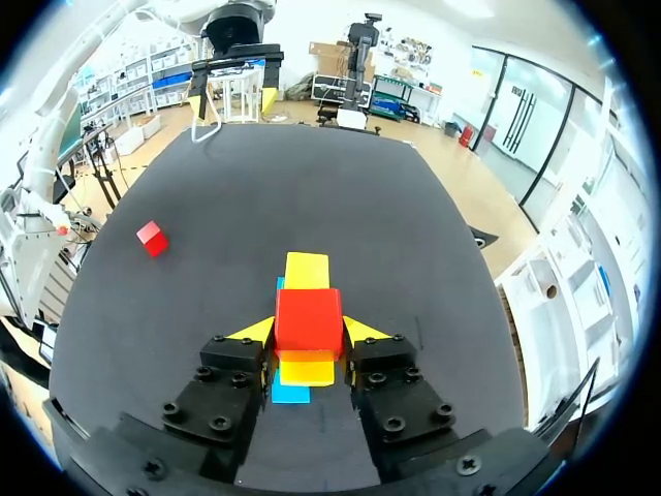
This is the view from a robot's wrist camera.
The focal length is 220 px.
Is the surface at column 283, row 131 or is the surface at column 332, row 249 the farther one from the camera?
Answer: the surface at column 283, row 131
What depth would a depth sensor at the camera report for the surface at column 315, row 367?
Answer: about 0.10 metres
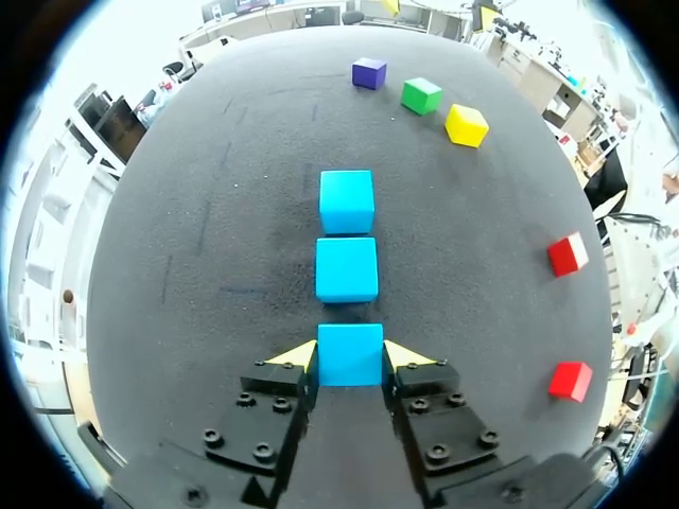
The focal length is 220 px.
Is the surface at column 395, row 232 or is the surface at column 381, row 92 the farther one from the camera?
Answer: the surface at column 381, row 92
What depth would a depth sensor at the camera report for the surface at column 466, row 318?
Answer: about 0.13 metres
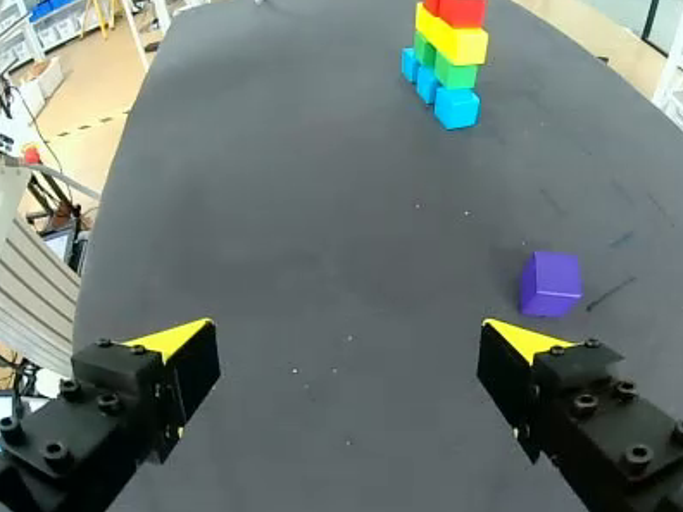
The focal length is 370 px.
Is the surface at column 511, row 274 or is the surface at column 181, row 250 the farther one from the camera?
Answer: the surface at column 181, row 250
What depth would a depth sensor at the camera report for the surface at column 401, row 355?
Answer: about 0.20 metres
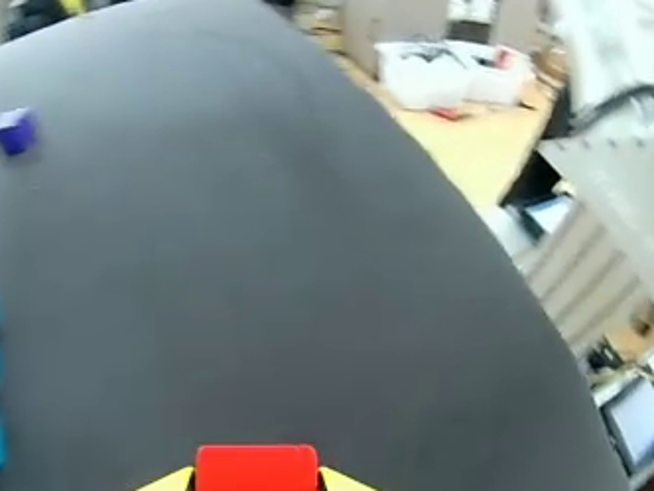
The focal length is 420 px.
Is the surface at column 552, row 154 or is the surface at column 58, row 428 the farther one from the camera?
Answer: the surface at column 552, row 154
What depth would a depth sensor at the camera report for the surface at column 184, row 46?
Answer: about 0.43 metres
